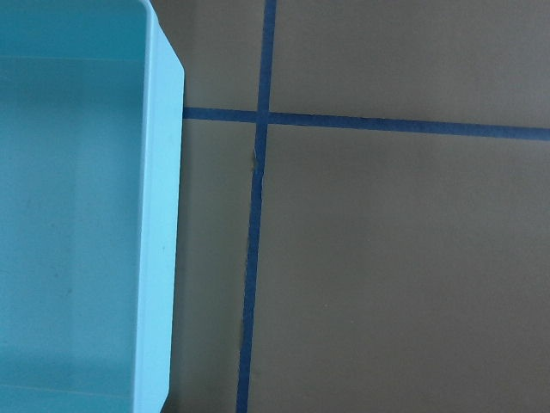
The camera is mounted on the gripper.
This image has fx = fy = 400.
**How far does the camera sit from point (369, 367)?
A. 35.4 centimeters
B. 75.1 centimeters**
A

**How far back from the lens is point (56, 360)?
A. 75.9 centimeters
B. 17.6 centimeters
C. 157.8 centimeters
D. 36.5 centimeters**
D

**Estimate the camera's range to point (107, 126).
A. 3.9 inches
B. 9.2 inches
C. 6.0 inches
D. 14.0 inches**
D

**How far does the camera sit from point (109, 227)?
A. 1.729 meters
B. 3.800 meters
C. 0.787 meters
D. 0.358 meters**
D

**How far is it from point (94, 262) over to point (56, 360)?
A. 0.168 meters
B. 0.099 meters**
B

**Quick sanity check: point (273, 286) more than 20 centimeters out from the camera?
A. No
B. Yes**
B

